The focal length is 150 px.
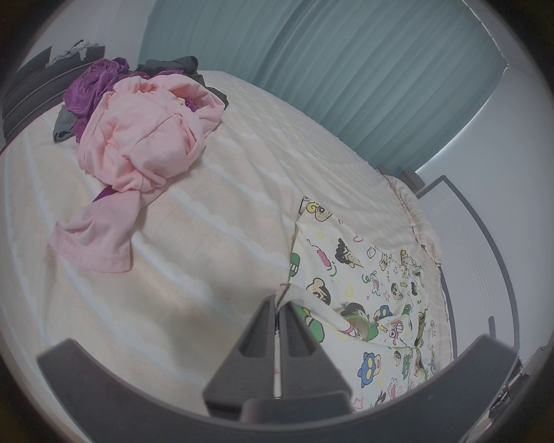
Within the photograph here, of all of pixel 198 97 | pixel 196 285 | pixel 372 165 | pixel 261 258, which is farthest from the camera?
pixel 372 165

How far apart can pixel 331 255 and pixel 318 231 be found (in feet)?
0.15

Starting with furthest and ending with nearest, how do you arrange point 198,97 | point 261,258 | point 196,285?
1. point 198,97
2. point 261,258
3. point 196,285

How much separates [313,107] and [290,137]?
96.7 centimetres

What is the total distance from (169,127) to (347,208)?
37.6 cm

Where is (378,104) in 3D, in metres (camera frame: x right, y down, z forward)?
(0.854, -0.975, 0.890)

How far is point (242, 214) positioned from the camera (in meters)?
0.19

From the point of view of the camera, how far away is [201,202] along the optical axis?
174 millimetres

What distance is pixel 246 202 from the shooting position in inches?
8.15

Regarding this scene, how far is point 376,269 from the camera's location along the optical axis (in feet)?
0.86

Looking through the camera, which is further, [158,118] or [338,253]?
[338,253]

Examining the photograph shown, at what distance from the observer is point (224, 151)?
24.7cm

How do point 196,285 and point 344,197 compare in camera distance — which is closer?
point 196,285

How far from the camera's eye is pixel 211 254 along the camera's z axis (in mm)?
146

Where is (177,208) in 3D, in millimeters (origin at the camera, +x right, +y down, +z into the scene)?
(-115, -15, 155)

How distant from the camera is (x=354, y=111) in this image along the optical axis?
994mm

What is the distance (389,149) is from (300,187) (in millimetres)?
1534

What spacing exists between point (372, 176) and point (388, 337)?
868 mm

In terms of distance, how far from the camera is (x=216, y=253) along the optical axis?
0.15 meters

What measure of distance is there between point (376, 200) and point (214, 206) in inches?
23.89

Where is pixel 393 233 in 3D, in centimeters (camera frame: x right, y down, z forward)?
(41.5, 4.4, 44.3)

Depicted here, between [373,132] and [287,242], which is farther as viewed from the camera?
[373,132]

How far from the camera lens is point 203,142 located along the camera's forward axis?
0.688 ft
